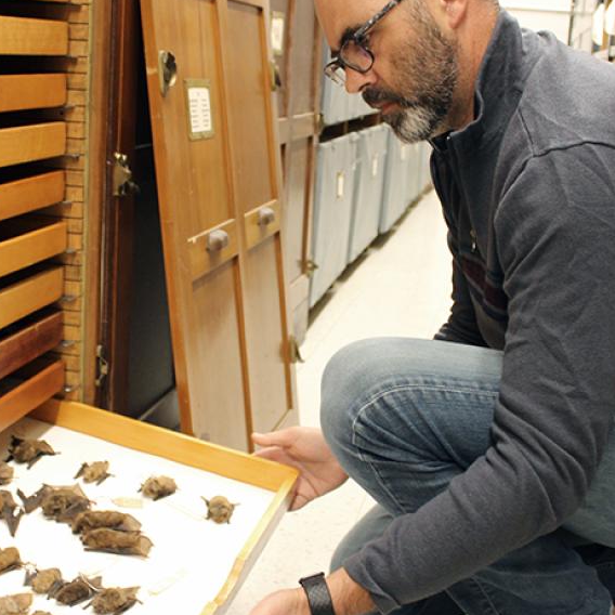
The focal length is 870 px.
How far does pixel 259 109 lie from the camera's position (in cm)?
203

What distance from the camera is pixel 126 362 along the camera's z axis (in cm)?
169

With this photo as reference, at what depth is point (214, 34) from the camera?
1750 millimetres

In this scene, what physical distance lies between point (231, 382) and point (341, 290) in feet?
7.16

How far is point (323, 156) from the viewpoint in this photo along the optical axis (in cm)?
309

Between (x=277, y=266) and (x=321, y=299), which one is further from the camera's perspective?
(x=321, y=299)

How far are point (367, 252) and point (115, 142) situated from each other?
3507mm

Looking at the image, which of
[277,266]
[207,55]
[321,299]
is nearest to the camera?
[207,55]

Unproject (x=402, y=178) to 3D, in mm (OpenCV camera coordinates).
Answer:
(613, -837, 5569)

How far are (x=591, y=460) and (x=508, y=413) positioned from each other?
114 mm

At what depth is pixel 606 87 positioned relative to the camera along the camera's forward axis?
1.03m

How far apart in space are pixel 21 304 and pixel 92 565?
421 mm

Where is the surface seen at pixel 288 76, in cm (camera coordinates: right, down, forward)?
(-5, -67, 250)

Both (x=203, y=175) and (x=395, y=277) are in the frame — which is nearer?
(x=203, y=175)

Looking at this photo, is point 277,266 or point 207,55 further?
point 277,266

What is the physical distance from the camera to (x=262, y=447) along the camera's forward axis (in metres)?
1.46

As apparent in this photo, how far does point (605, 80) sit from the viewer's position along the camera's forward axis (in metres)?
1.04

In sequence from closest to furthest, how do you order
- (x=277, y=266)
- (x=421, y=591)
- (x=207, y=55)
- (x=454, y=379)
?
(x=421, y=591), (x=454, y=379), (x=207, y=55), (x=277, y=266)

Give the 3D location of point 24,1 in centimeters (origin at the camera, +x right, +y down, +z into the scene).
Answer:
(-45, -49, 141)

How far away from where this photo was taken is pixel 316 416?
247cm

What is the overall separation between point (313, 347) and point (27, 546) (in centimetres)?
192

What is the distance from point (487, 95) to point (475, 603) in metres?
0.73

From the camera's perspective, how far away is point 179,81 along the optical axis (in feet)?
5.10
